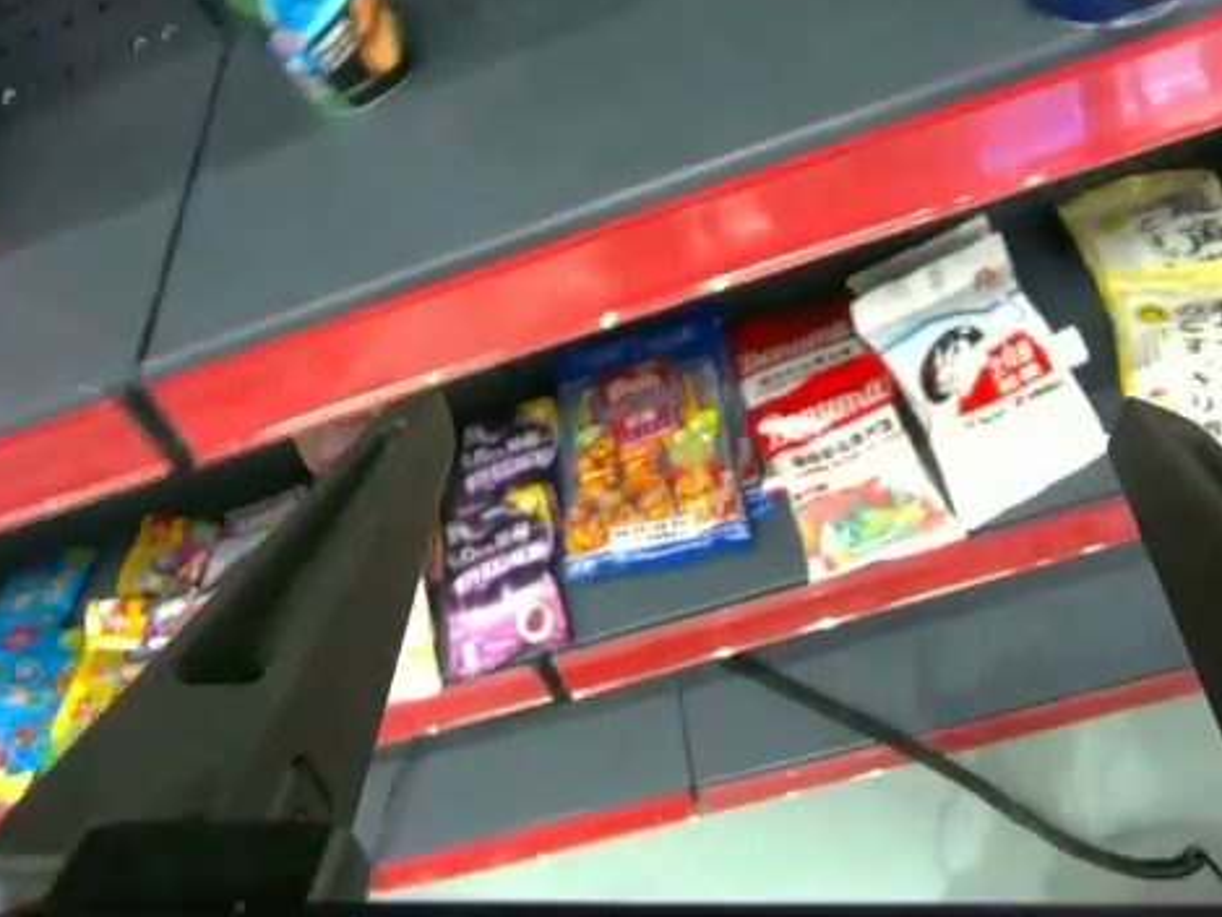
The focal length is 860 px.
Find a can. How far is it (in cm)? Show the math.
Position in the image: (326, 16)
Edge pixels: (278, 56), (397, 19)
Apparent size = sqrt((397 - 278)**2 + (56 - 19)**2) = 125 px
Physical size ~ 6.1 cm
Distance = focal length * physical size / apparent size = 860 * 6.1 / 125 = 42.0 cm
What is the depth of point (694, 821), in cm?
109.3
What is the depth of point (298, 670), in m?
0.08
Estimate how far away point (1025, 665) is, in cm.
99.9
